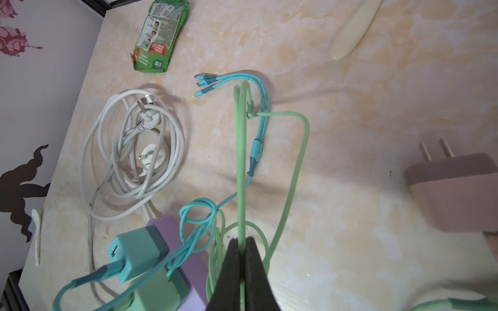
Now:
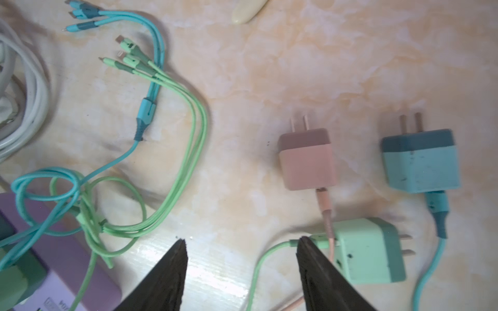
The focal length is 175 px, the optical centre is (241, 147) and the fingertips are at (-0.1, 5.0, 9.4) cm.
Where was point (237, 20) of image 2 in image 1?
[336, 56]
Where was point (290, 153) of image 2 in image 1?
[434, 185]
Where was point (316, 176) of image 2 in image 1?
[484, 215]
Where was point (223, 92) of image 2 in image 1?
[327, 124]
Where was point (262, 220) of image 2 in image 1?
[396, 265]
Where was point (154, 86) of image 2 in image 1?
[262, 128]
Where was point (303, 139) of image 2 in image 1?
[452, 168]
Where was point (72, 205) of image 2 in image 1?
[208, 228]
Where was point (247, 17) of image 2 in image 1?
[346, 51]
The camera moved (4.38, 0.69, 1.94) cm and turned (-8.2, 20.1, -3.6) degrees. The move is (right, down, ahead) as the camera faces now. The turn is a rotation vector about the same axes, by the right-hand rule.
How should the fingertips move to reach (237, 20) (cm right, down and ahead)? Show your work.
Same point in image 1: (336, 56)
Lens distortion: small
Corrected for the turn = (336, 56) rotated by (8.2, -20.1, 3.6) degrees = (277, 40)
Shift in x = 277 - 237 = 40 px
Pixels from centre = 277 - 241 = 36 px
Depth = (focal length × move right - pixels from centre × move ahead) / shift = (175 × 4.38 - 36 × 1.94) / 40 = (766.5 - 69.84) / 40 = 696.66 / 40 = 17.4 cm
Right of the camera ≈ -0.4 cm
Down from the camera ≈ -11.9 cm
Offset = (right, down, depth) - fingertips = (-0.4, -11.9, 17.4) - (-0.1, 5.0, 9.4) = (-0.3, -16.9, 8.0) cm
Between the fingers? no
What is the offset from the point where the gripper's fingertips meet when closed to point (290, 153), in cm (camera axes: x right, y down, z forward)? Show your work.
Same point in image 1: (434, 185)
Lens distortion: small
Corrected for the turn = (434, 185) rotated by (8.2, -20.1, 3.6) degrees = (329, 161)
Shift in x = 329 - 290 = 39 px
Pixels from centre = 329 - 241 = 88 px
Depth = (focal length × move right - pixels from centre × move ahead) / shift = (175 × 4.38 - 88 × 1.94) / 39 = (766.5 - 170.72) / 39 = 595.78 / 39 = 15.3 cm
Right of the camera = (x - centre x) × depth / focal length = (290 - 241) × 15.3 / 175 = 4.3 cm
Down from the camera = (y - centre y) × depth / focal length = (153 - 147) × 15.3 / 175 = 0.5 cm
Offset = (right, down, depth) - fingertips = (4.3, 0.5, 15.3) - (-0.1, 5.0, 9.4) = (4.4, -4.5, 5.9) cm
Between the fingers? no
